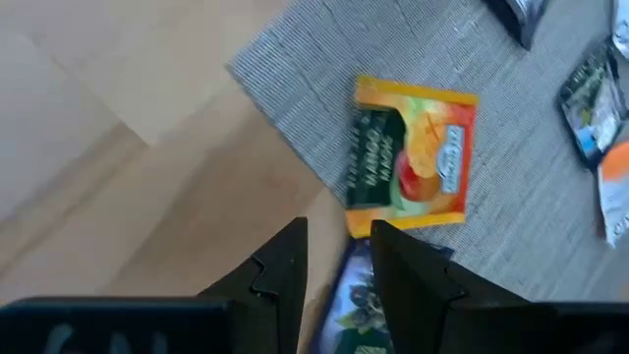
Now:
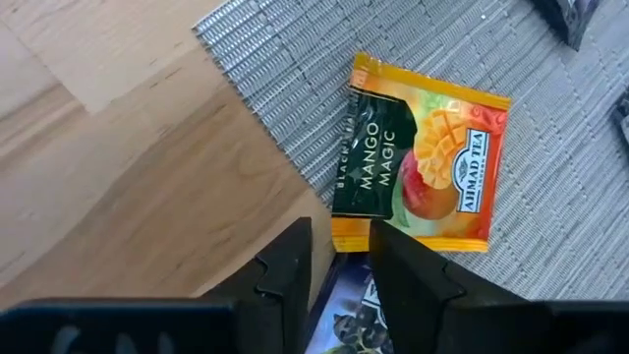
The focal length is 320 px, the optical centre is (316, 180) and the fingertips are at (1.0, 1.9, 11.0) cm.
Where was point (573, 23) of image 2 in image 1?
[525, 27]
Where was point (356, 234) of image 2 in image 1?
[364, 223]
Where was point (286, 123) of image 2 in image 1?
[304, 136]
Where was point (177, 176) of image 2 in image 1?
[222, 187]
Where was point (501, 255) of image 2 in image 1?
[473, 223]
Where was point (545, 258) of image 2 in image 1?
[507, 222]
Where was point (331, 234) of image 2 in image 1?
[345, 222]
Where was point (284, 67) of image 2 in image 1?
[300, 90]
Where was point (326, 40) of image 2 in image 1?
[333, 64]
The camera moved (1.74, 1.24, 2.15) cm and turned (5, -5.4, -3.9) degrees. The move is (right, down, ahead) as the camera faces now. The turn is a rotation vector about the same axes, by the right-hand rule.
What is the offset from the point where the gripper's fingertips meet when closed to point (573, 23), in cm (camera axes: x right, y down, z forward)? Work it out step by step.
In image 1: (525, 27)
Lens distortion: small
Without the rotation = (525, 27) rotated by (-5, 5.4, 3.9) degrees = (572, 67)
Shift in y = 67 - 23 = 44 px
Pixels from centre = 67 - 180 = -113 px
Depth = (focal length * move down - pixels from centre * move ahead) / shift = (320 * 1.24 - (-113) * 2.15) / 44 = (396.8 - (-242.95)) / 44 = 639.75 / 44 = 14.5 cm
Right of the camera ≈ 11.8 cm
Down from the camera ≈ -7.2 cm
From the fingertips = (right, down, depth) - fingertips = (11.8, -7.2, 14.5) - (1.0, 1.9, 11.0) = (10.8, -9.1, 3.5) cm
Between the fingers? no
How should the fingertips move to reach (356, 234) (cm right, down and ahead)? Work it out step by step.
In image 1: (364, 223)
Lens distortion: small
Without the rotation = (364, 223) rotated by (-5, 5.4, 3.9) degrees = (392, 257)
Shift in x = 392 - 356 = 36 px
Pixels from centre = 392 - 316 = 76 px
Depth = (focal length * move right - pixels from centre * move ahead) / shift = (320 * 1.74 - 76 * 2.15) / 36 = (556.8 - 163.4) / 36 = 393.4 / 36 = 10.9 cm
Right of the camera = (x - centre x) * depth / focal length = (356 - 316) * 10.9 / 320 = 1.4 cm
Down from the camera = (y - centre y) * depth / focal length = (234 - 180) * 10.9 / 320 = 1.8 cm
From the fingertips = (right, down, depth) - fingertips = (1.4, 1.8, 10.9) - (1.0, 1.9, 11.0) = (0.4, -0.1, -0.1) cm
Between the fingers? yes
